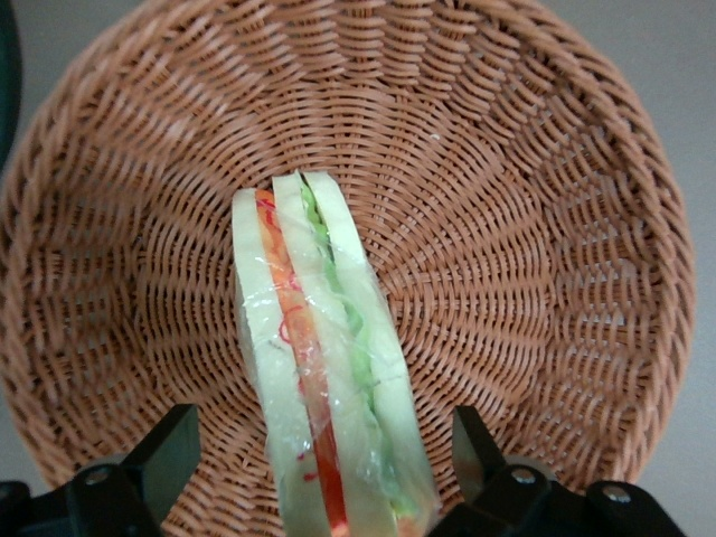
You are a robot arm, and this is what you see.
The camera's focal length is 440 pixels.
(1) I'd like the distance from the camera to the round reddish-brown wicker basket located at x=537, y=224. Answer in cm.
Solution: Roughly 22.1 cm.
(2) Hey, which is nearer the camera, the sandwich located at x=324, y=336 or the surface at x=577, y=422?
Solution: The sandwich located at x=324, y=336.
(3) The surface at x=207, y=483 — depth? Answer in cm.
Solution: Roughly 22.0 cm.
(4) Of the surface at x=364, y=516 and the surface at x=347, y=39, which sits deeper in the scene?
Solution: The surface at x=347, y=39.
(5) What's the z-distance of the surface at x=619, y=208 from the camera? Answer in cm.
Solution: Roughly 18.7 cm.
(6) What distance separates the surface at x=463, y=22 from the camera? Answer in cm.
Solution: Roughly 17.7 cm.
